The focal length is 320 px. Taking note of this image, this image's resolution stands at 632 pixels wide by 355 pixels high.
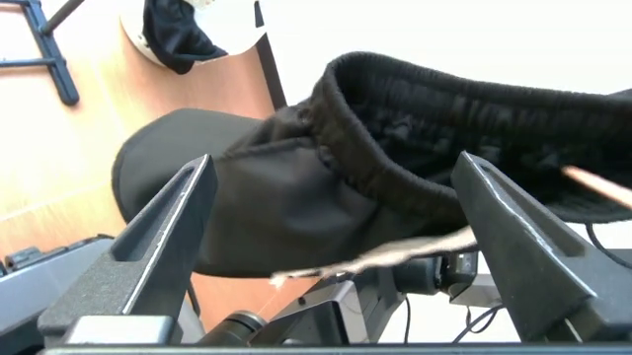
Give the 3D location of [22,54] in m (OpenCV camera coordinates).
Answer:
(-0.766, -0.325, 0.836)

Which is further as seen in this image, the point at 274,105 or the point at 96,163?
the point at 274,105

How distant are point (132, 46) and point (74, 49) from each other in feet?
0.597

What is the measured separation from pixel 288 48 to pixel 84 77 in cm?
88.0

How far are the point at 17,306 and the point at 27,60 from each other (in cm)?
61.4

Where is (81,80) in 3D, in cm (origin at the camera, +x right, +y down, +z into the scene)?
(-68.8, -29.0, 94.2)

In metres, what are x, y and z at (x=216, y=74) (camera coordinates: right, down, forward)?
(-0.413, -0.443, 1.366)

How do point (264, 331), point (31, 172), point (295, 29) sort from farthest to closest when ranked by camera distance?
point (295, 29), point (31, 172), point (264, 331)

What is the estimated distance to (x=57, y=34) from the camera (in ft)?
2.966

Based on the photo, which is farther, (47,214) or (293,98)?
(293,98)

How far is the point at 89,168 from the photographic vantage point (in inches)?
37.06

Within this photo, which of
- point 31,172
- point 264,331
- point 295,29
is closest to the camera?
point 264,331

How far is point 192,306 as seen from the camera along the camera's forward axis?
3.224ft

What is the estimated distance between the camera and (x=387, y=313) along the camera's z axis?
22.19 inches

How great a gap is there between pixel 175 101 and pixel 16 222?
1.997 ft

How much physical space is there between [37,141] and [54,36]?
30.7cm

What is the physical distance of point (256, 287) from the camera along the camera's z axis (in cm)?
146.8

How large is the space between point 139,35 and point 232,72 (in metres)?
0.462

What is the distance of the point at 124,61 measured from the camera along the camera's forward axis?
1051mm

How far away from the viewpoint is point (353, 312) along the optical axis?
469 millimetres

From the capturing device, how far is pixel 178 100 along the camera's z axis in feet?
3.959

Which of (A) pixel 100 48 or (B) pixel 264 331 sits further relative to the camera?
(A) pixel 100 48

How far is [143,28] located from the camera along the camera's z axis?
0.922m
